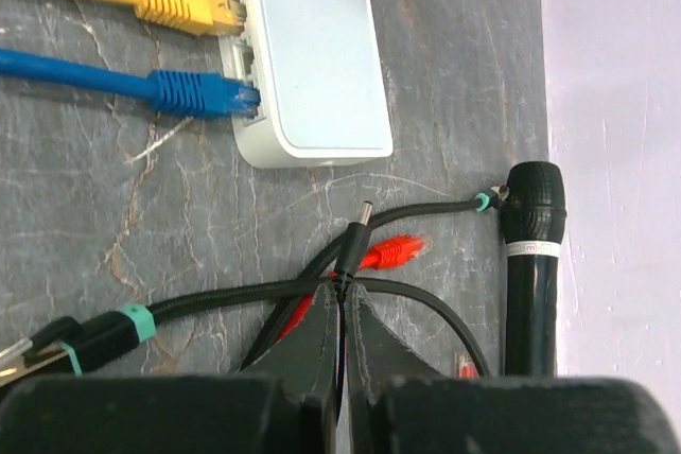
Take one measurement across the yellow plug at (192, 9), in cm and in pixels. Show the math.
Actual size ≈ 3.3 cm
Opposite edges: (135, 9), (241, 9)
Size in pixels = 241 - 135 = 106 px
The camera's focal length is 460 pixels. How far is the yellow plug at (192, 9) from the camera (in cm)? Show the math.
Distance = focal length × actual size / size in pixels = 460 × 3.3 / 106 = 14.3 cm
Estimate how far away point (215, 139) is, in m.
0.16
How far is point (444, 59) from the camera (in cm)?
30.3
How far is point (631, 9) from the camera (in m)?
0.45
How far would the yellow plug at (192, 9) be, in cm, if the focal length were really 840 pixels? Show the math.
Distance = focal length × actual size / size in pixels = 840 × 3.3 / 106 = 26.2 cm
